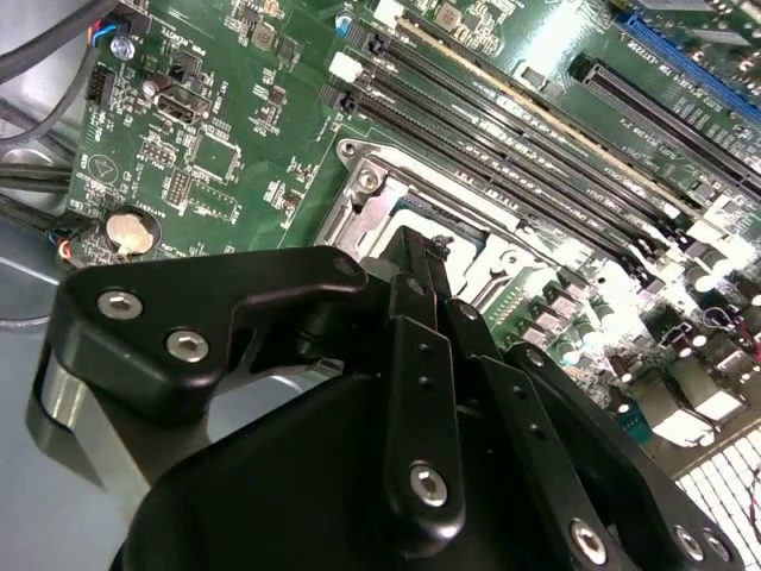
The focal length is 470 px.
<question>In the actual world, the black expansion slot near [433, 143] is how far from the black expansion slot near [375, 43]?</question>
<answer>~1.7 inches.</answer>
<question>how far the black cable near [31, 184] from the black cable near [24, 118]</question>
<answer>~1.1 inches.</answer>
